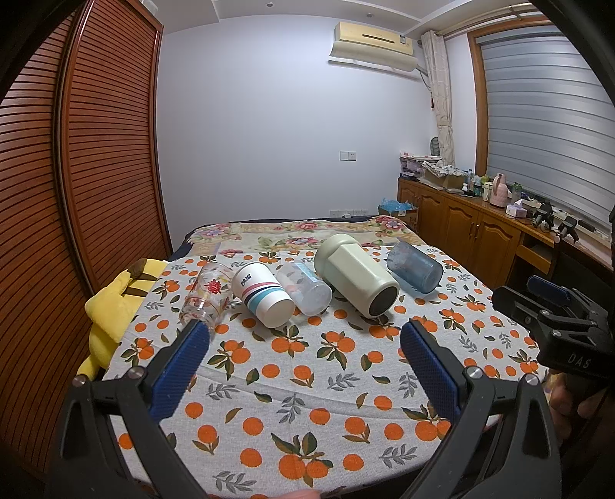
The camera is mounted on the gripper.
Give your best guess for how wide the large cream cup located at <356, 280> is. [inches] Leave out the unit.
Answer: 2.9
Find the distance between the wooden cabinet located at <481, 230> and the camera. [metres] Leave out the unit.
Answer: 1.294
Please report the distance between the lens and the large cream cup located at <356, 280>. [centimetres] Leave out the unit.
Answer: 33.1
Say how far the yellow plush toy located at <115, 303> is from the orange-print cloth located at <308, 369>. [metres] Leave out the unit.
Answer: 0.499
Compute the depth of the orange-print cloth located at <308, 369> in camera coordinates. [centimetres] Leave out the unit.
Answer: 25.8
